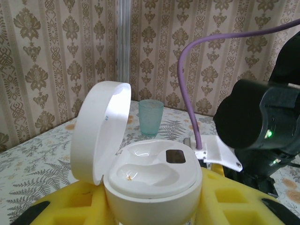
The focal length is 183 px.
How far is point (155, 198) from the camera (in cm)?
5.7
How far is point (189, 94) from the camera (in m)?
0.805
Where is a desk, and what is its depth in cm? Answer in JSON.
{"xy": [38, 160], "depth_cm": 42.5}
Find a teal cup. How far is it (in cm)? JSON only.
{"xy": [151, 117], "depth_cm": 53.3}
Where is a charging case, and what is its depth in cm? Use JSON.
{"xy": [150, 174], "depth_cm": 6.7}
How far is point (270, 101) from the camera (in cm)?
16.6
